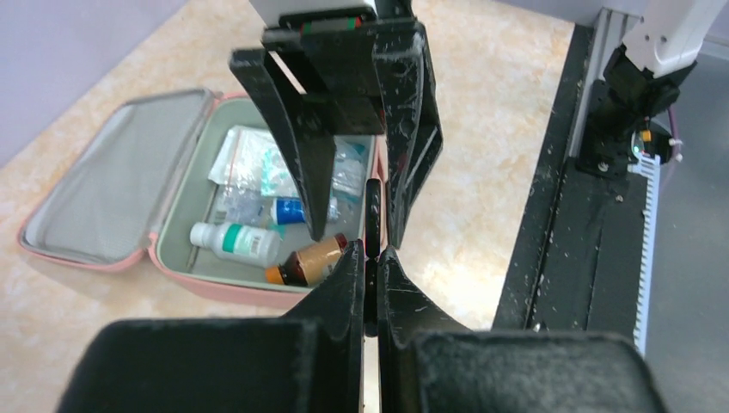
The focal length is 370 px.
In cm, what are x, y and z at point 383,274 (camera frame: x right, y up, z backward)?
(0.4, -2.0, -10.9)

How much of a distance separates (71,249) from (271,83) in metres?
0.391

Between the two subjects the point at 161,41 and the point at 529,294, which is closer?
the point at 529,294

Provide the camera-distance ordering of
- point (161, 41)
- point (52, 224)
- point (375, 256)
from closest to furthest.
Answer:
point (375, 256) → point (52, 224) → point (161, 41)

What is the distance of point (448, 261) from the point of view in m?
0.478

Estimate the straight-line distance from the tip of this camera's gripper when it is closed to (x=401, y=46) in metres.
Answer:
0.091

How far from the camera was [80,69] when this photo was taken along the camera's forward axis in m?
0.579

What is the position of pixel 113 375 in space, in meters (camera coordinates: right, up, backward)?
(-0.022, -0.014, -0.031)

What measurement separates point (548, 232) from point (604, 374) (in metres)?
0.521

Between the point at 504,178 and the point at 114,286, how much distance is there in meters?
0.534

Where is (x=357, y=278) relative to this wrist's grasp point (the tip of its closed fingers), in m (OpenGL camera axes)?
(-0.004, -0.001, 0.044)

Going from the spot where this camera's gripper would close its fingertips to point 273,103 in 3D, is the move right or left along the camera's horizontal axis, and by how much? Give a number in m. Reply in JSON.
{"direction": "left", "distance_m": 0.052}

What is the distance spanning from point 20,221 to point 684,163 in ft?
3.102

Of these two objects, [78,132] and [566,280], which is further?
[78,132]

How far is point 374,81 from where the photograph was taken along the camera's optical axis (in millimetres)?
199

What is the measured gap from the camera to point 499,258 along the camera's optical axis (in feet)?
1.580

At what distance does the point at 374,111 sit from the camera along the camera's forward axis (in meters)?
0.226

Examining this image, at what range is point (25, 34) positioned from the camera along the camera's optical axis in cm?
49.9

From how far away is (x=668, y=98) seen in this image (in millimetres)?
459

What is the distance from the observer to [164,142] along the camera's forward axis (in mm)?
462

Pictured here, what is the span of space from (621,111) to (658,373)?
341 mm

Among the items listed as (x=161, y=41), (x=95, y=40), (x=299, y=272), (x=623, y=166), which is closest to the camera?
(x=299, y=272)

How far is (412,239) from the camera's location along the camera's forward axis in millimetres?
491

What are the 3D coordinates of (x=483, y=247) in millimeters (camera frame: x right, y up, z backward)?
(149, -54, -488)

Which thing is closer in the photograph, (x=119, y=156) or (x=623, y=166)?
(x=119, y=156)

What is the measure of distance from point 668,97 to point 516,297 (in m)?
0.312

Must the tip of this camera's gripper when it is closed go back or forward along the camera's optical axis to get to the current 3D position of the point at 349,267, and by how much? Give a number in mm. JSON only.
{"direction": "back", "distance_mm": 35}
